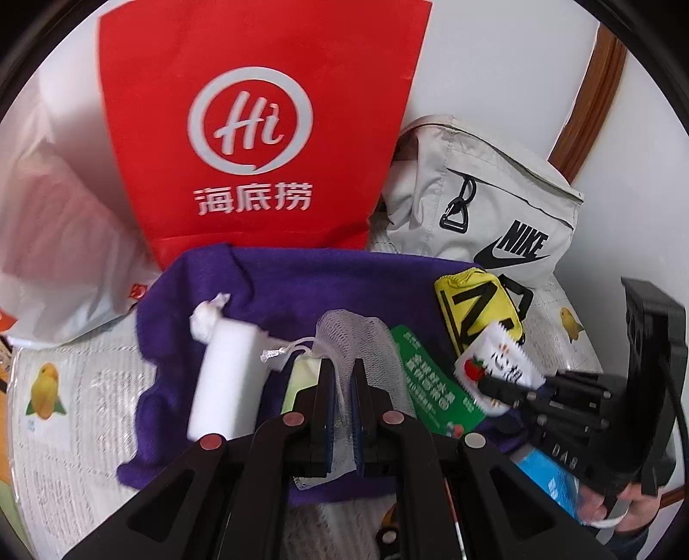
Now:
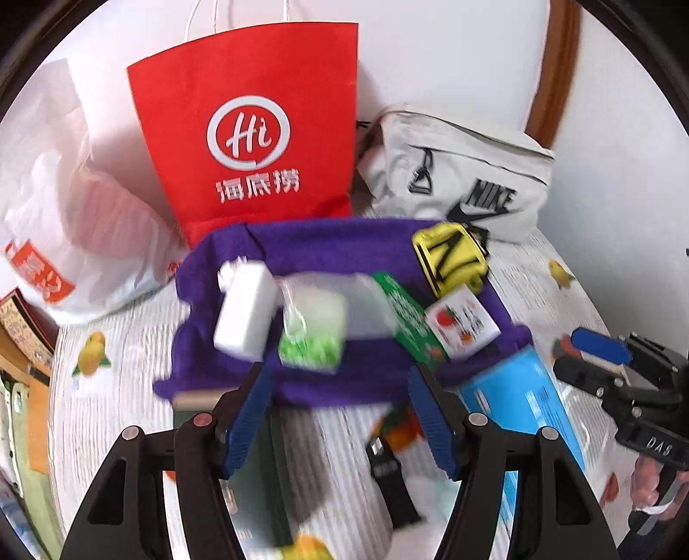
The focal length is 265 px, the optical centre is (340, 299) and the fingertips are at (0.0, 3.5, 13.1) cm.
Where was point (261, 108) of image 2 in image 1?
[276, 88]
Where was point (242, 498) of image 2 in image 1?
out of view
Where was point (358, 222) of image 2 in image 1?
[375, 257]
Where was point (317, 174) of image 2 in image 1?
[335, 191]
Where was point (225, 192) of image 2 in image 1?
[206, 202]
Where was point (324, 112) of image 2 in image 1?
[362, 108]
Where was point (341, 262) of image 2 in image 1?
[350, 306]
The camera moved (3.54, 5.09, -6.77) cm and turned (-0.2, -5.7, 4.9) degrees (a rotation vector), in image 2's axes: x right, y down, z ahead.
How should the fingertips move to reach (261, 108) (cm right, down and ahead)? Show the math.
Match in image 1: (276, 88)
Lens distortion: too large to triangulate
Depth by eye: about 19.7 cm
Right of the camera: about -7.5 cm
Down from the camera: about -18.3 cm
Offset = (right, down, depth) - fingertips = (-7.5, -18.3, 19.7) - (0.0, 3.5, 13.1) = (-7.5, -21.8, 6.6) cm
Between the fingers? no
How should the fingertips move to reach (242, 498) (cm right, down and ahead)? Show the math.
Match in image 1: out of view, so can't triangulate
Depth by eye: about 12.7 cm
Right of the camera: about -6.4 cm
Down from the camera: about 12.9 cm
Offset = (right, down, depth) - fingertips = (-6.4, 12.9, 12.7) - (0.0, 3.5, 13.1) = (-6.4, 9.4, -0.4) cm
Between the fingers? no
